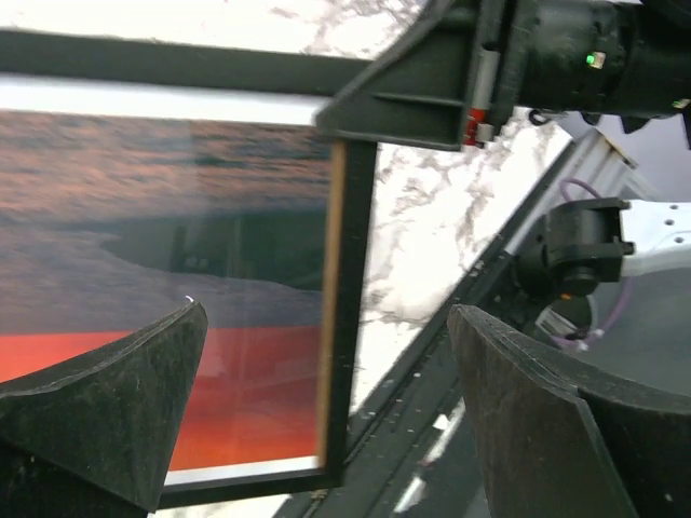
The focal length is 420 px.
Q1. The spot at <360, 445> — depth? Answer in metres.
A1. The depth is 0.420 m.

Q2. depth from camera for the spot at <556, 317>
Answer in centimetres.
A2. The depth is 52.8 cm.

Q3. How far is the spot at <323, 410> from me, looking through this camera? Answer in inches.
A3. I'd estimate 13.0 in.

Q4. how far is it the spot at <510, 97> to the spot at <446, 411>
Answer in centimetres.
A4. Close to 34.3 cm.

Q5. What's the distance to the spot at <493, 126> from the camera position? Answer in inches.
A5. I'd estimate 8.7 in.

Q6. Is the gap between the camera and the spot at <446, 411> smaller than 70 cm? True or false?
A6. True

